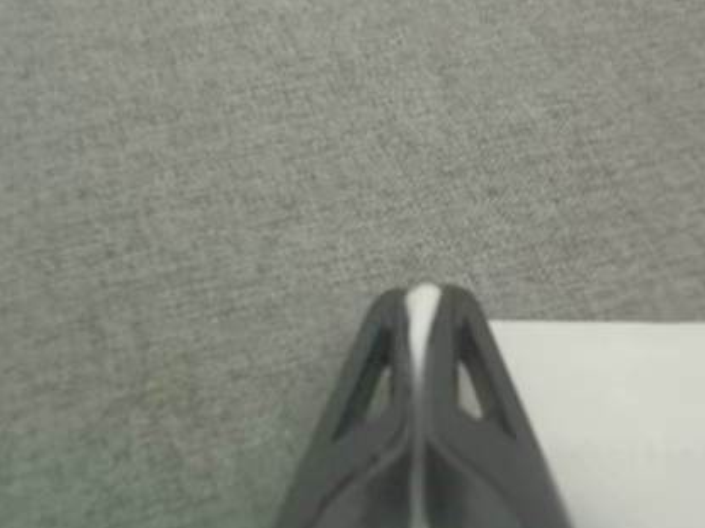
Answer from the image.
Could you work out the distance between the spot at pixel (x=512, y=343) and the spot at pixel (x=617, y=396), in m?
0.015
Say the depth of the spot at pixel (x=405, y=26). (Unit: m)
0.146
What depth would a depth sensor at the camera report for the spot at pixel (x=97, y=299), in m?
0.111
Estimate depth: the spot at pixel (x=617, y=396). (Unit: m)
0.106
